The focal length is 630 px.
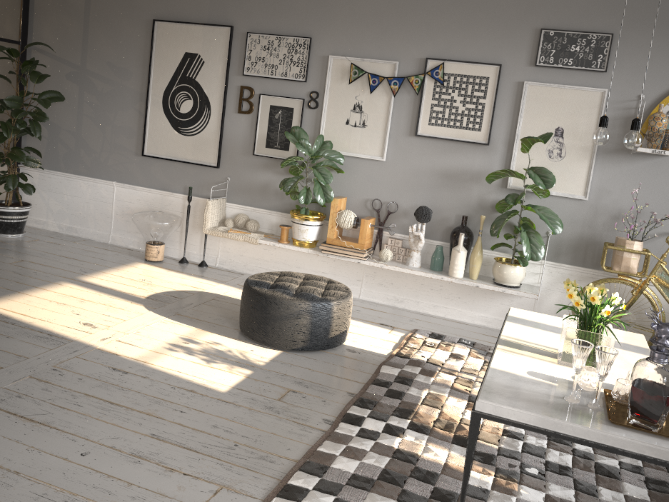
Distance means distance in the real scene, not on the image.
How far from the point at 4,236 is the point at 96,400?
348 cm

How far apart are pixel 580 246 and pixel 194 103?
3440mm

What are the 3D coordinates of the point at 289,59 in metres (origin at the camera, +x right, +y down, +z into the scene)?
(-0.38, -1.60, 5.20)

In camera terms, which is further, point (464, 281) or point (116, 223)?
point (116, 223)

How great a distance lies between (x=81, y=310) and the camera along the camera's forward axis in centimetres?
419

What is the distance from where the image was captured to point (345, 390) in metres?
3.49

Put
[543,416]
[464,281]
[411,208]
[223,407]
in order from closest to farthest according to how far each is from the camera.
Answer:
[543,416] < [223,407] < [464,281] < [411,208]

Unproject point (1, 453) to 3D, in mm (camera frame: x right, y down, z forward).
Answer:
(-1291, 780, 2519)

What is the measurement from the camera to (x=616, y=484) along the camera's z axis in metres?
2.83

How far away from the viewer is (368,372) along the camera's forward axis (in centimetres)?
377

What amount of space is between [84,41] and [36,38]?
22.8 inches

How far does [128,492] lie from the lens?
238cm

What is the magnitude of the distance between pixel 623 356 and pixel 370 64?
299 centimetres

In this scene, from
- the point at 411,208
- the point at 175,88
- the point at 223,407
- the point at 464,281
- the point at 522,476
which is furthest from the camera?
the point at 175,88

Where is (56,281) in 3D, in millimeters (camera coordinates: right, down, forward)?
(-2060, 224, 4721)

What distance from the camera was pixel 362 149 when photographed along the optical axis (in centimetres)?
510

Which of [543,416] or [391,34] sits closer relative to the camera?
[543,416]

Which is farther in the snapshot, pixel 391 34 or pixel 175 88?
pixel 175 88

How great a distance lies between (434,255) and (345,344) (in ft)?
3.70

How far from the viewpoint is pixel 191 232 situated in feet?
19.0

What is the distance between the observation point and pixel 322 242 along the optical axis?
5.36m

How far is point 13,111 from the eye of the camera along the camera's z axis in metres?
5.32

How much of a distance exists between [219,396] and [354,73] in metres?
2.87
